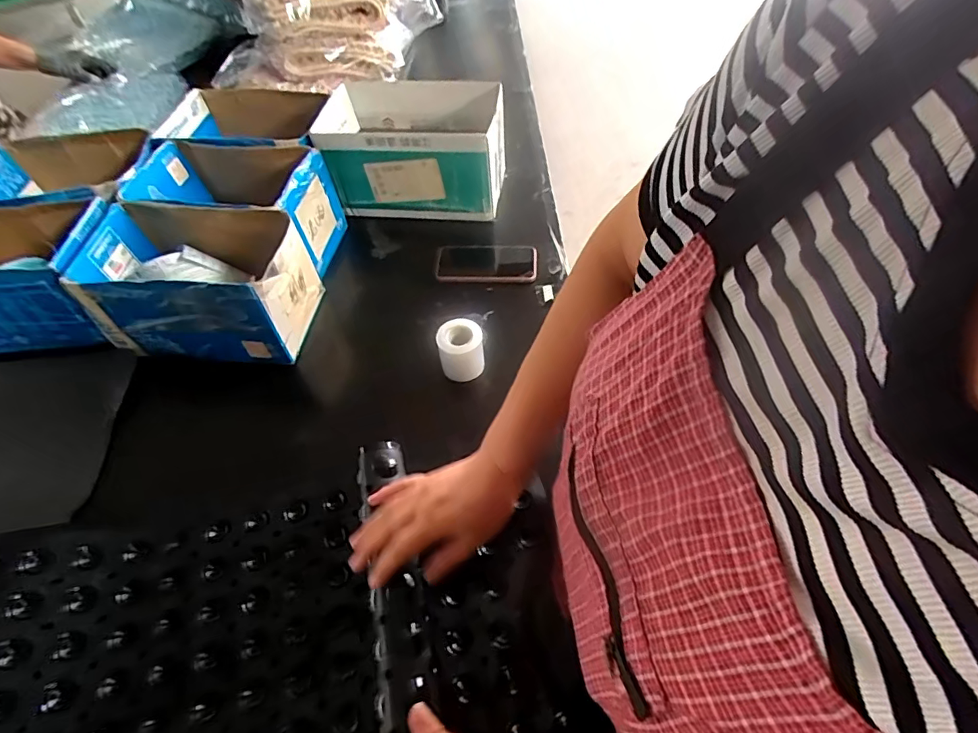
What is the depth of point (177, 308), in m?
0.672
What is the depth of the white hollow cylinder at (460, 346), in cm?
69.3
